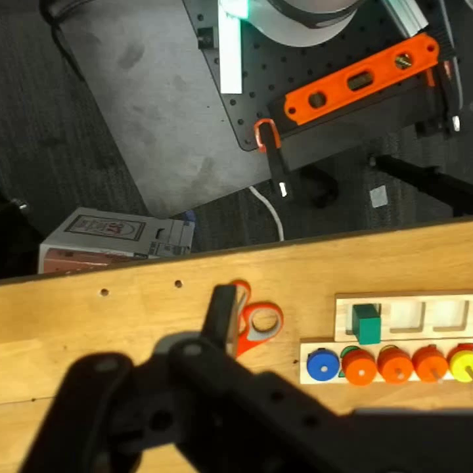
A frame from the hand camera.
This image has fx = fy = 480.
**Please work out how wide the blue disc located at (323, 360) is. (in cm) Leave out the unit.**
3.7

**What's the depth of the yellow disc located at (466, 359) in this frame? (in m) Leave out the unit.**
0.541

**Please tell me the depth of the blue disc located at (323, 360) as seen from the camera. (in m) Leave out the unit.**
0.544

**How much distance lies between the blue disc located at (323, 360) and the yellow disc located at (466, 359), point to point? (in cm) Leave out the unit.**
16.0

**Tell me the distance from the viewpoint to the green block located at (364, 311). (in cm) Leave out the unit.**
53.3

